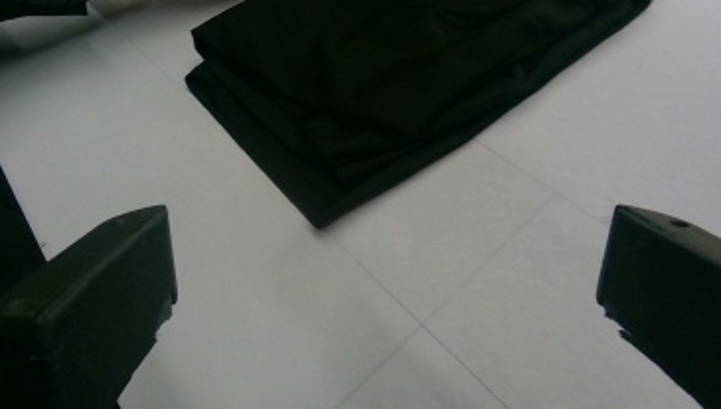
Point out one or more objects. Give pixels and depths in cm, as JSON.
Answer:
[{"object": "cloth", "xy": [419, 66], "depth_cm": 23.1}]

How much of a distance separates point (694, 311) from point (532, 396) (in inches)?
4.00

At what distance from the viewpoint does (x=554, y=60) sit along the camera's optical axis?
0.245 metres

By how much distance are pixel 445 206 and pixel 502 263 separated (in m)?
0.037

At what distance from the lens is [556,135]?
22.7cm

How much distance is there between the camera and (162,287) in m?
0.083

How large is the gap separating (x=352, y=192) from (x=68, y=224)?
147 millimetres

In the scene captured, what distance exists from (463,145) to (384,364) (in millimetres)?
118

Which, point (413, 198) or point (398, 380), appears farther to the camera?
point (413, 198)

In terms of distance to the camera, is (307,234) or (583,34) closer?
(307,234)

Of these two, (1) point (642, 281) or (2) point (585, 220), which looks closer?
(1) point (642, 281)

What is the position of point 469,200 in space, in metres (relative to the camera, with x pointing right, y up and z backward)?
(0.052, 0.002, -0.208)

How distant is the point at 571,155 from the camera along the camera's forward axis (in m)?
0.219

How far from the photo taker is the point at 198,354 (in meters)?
0.175

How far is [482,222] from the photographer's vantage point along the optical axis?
0.201 meters

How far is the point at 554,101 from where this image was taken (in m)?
0.240

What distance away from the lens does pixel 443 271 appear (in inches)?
7.43

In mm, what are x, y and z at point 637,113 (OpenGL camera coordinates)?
(147, 49, -232)
